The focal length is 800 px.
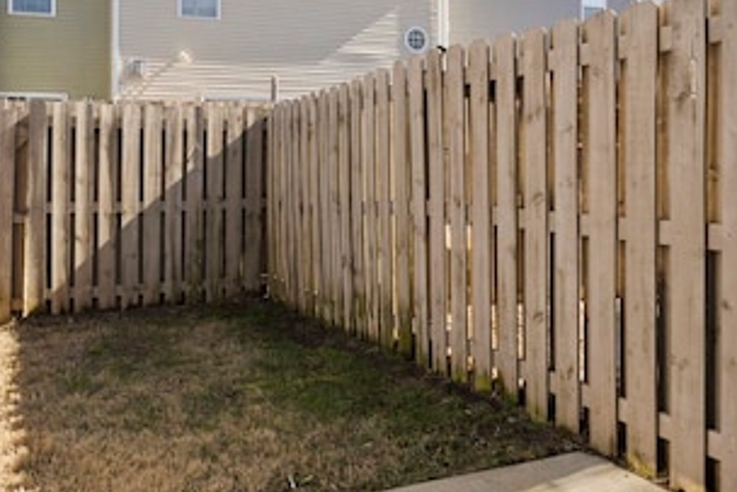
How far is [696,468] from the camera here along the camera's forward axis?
3.23 meters

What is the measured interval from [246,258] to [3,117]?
2.46 m

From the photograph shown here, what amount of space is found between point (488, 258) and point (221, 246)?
11.8ft

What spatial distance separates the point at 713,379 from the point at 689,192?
70 centimetres

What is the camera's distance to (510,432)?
3990 millimetres

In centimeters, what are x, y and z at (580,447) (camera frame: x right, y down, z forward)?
(93, 87, 377)

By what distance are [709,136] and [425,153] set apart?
2.03m

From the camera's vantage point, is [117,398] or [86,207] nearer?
[117,398]

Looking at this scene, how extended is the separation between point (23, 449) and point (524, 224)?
8.67 feet

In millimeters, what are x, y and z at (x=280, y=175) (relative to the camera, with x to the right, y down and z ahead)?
(-796, -639, 7060)

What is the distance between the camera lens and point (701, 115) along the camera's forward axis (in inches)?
121

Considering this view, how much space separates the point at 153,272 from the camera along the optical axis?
7072 mm

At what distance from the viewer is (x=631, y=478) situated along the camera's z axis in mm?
3437

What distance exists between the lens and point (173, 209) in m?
7.08

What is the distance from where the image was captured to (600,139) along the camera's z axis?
3529mm

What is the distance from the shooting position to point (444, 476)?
3.55 m

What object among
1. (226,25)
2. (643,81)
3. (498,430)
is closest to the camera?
(643,81)

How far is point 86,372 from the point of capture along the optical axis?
5146 mm

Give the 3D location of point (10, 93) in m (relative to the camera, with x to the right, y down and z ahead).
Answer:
(-5.90, -2.51, 12.59)

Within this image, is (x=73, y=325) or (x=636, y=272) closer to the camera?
(x=636, y=272)

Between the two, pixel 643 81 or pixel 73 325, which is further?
pixel 73 325

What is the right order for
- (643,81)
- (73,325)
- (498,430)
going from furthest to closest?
(73,325) > (498,430) > (643,81)

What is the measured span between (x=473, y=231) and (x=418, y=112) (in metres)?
0.89
